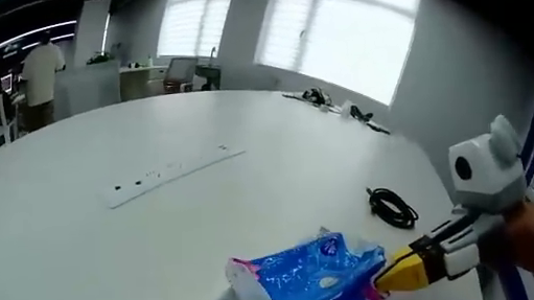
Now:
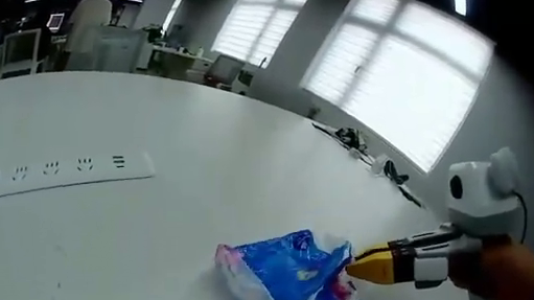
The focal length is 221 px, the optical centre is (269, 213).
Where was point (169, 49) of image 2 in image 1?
[123, 69]
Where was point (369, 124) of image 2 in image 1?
[326, 79]
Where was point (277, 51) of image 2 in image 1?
[223, 38]
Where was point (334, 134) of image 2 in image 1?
[302, 97]
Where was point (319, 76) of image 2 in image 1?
[269, 49]
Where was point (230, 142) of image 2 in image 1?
[257, 126]
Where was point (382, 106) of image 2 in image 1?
[333, 59]
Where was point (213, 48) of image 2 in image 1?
[159, 53]
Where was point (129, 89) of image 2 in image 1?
[159, 110]
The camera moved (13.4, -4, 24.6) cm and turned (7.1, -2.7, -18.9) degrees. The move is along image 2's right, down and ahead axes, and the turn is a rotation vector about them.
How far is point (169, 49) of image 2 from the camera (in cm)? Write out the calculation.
In image 1: (123, 69)
Lens distortion: too large to triangulate
Depth by eye ~ 218.0 cm
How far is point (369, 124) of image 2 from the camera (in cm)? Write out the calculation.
In image 1: (326, 79)
Lens distortion: too large to triangulate
Depth by eye ~ 192.4 cm
